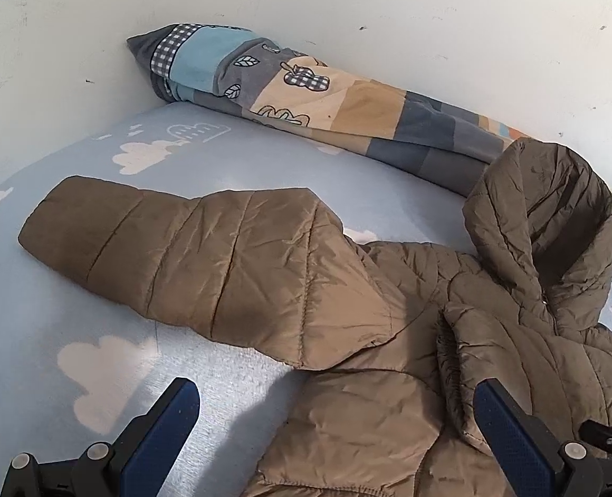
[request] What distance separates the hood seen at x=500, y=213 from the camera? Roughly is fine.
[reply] Maybe 37 cm.
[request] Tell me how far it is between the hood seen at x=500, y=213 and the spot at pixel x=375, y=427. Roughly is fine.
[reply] Somewhere around 33 cm.
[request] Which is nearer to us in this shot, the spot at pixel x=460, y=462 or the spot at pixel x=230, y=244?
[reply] the spot at pixel x=460, y=462
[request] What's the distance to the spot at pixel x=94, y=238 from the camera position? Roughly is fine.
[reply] Around 29 cm.
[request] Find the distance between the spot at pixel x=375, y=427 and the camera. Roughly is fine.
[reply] It's roughly 18 cm from the lens.
